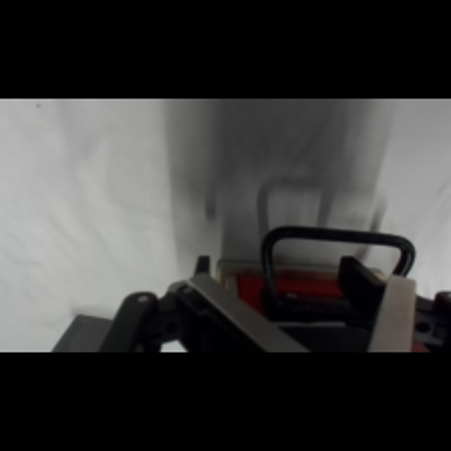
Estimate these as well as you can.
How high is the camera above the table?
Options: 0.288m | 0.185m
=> 0.185m
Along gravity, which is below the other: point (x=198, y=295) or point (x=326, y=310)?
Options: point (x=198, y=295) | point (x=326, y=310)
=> point (x=326, y=310)
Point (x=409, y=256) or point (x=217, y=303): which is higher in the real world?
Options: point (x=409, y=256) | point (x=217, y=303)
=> point (x=217, y=303)
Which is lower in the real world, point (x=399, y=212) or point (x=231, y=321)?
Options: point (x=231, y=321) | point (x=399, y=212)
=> point (x=399, y=212)
